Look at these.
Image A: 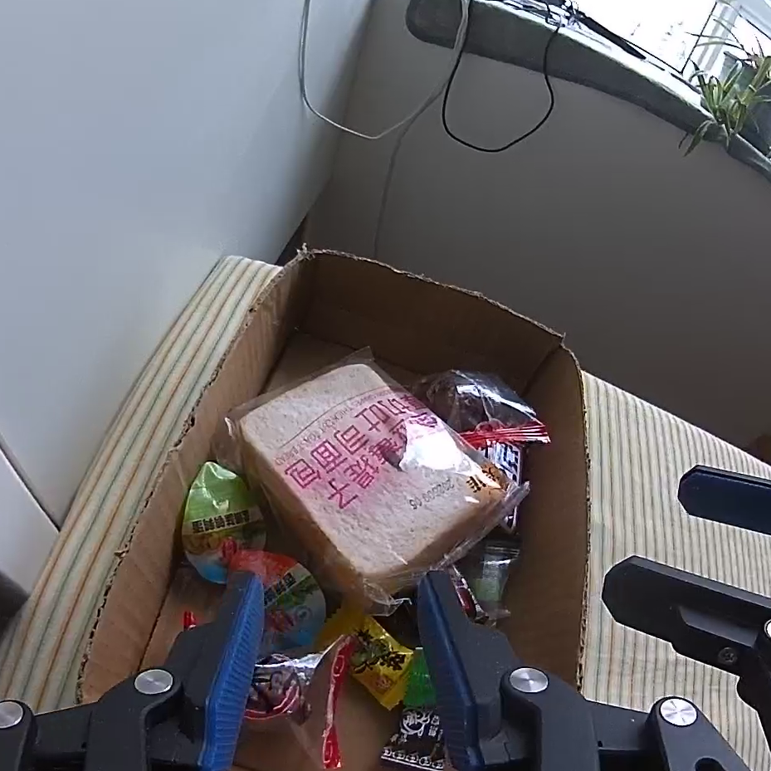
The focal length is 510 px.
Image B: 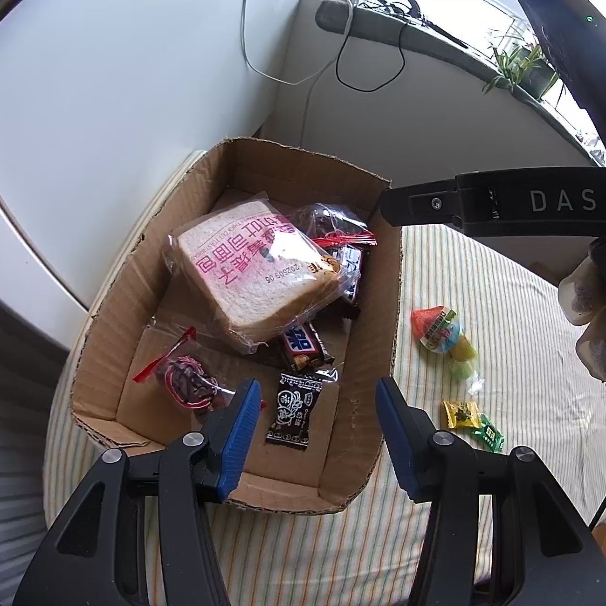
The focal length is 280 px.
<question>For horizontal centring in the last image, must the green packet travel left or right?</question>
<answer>left</answer>
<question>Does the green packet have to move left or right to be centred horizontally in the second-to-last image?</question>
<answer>right</answer>
